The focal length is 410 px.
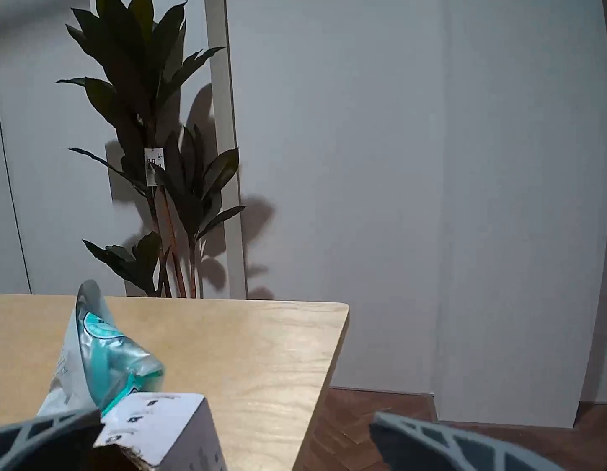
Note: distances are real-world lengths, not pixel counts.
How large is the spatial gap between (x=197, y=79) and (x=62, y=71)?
0.82 m

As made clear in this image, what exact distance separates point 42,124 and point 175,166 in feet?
3.15

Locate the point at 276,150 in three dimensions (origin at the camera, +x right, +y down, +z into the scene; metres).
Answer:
(-0.101, -0.339, 1.664)

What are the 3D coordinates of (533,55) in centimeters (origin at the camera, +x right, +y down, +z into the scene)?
(70.3, -55.3, 127.1)

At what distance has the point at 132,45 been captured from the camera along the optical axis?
1211 millimetres

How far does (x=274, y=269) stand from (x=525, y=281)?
92.5cm

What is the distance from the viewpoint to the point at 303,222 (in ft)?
5.53

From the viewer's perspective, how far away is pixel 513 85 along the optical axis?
1297mm

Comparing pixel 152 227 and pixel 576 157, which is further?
pixel 152 227

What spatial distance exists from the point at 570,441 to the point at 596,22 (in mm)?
1348

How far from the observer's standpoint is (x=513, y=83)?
1.29m

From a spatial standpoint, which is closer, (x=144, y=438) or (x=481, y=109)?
(x=144, y=438)

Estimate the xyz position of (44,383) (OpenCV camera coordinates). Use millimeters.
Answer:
(-228, 127, 312)

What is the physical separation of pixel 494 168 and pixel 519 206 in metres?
0.14

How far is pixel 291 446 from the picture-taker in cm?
23.3

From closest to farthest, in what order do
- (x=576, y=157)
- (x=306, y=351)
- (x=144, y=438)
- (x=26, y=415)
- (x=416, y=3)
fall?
(x=144, y=438) < (x=26, y=415) < (x=306, y=351) < (x=576, y=157) < (x=416, y=3)

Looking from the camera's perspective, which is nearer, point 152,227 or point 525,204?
point 525,204

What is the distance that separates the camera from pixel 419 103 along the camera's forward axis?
153.5 cm

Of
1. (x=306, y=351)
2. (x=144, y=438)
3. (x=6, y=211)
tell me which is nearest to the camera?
(x=144, y=438)

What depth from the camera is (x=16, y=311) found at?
527 millimetres

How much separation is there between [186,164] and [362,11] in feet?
2.73

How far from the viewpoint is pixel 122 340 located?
240 millimetres

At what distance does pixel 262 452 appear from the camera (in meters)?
0.23
